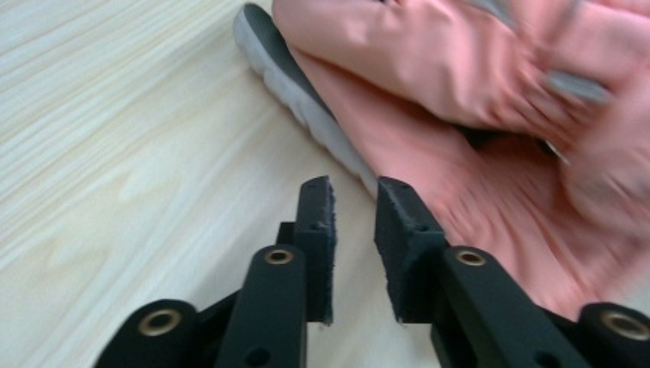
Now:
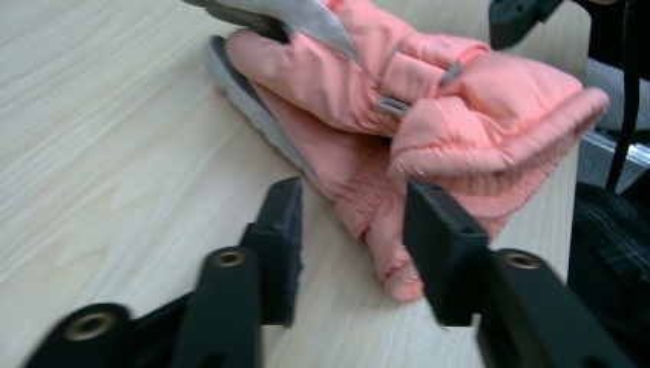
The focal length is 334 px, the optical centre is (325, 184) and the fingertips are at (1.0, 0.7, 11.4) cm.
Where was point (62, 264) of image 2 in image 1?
[57, 264]
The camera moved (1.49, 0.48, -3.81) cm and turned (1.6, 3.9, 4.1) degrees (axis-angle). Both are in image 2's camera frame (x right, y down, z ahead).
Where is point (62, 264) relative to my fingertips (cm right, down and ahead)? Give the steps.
Match in image 1: (57, 264)
Lens distortion: small
Corrected for the turn = (57, 264) rotated by (-1.6, -3.9, -4.1) degrees = (22, 300)
Parallax in x = 22 - 62 = -40 px
Pixels from centre = 22 - 325 = -303 px
Depth = (focal length * move right - pixels from centre * move ahead) / parallax = (334 * 1.49 - (-303) * (-3.81)) / (-40) = (497.66 - 1154.43) / (-40) = -656.77 / (-40) = 16.4 cm
Right of the camera: about -13.1 cm
Down from the camera: about 4.0 cm
From the fingertips = (right, down, depth) - fingertips = (-13.1, 4.0, 16.4) - (1.0, 0.7, 11.4) = (-14.1, 3.3, 5.0) cm
If I closed now, would that point be between the fingertips? no
